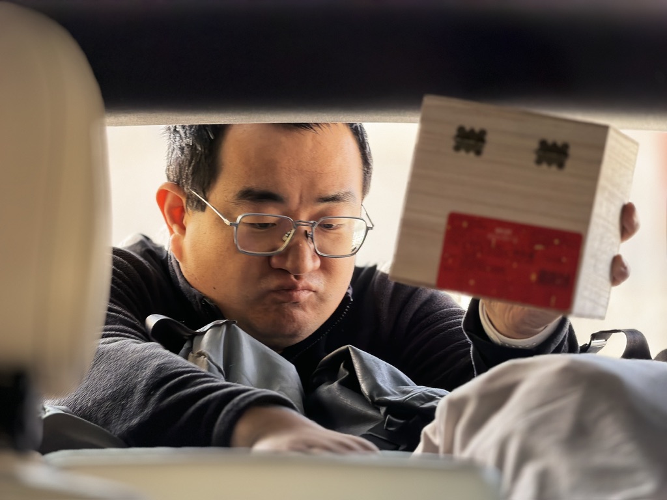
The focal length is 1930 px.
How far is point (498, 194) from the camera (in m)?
1.557
